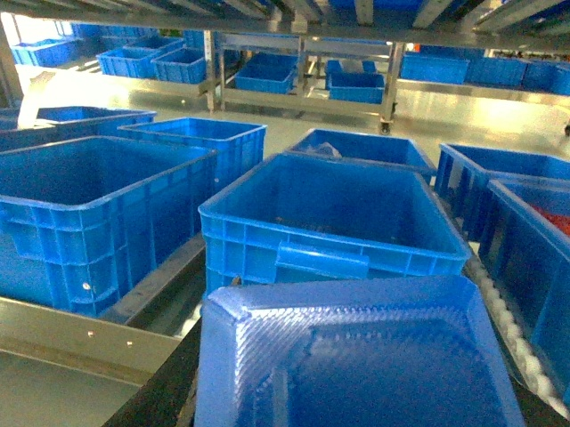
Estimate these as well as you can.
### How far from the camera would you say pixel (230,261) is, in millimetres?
444 mm

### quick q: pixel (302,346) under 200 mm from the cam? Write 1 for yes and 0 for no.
1

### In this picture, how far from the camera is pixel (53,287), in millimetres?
464 mm

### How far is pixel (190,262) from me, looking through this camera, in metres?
0.604 m

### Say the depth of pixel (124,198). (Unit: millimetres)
487 mm

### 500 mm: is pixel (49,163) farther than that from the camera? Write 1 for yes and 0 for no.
1

